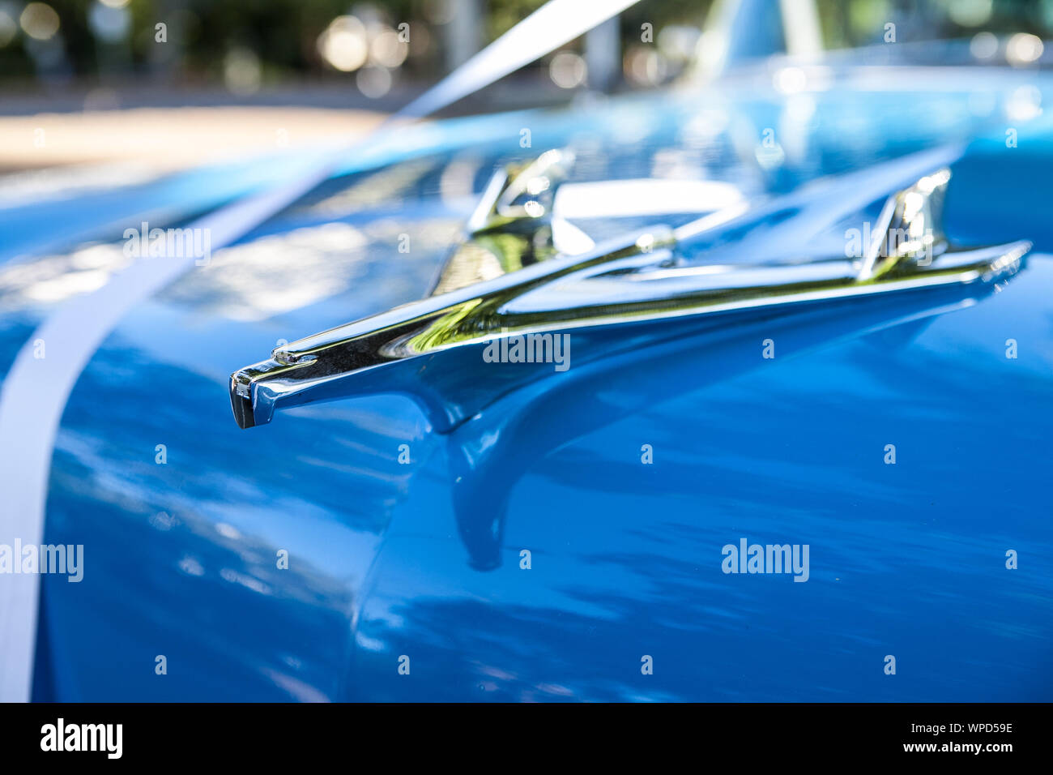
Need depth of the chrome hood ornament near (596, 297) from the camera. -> 67.3 centimetres.
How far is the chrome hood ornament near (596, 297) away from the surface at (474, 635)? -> 14.6 centimetres.
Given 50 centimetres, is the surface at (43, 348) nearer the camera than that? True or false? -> False.
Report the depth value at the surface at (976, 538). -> 60.6 centimetres.
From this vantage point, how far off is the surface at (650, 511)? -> 63.2 centimetres.
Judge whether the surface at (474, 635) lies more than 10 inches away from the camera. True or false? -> True.
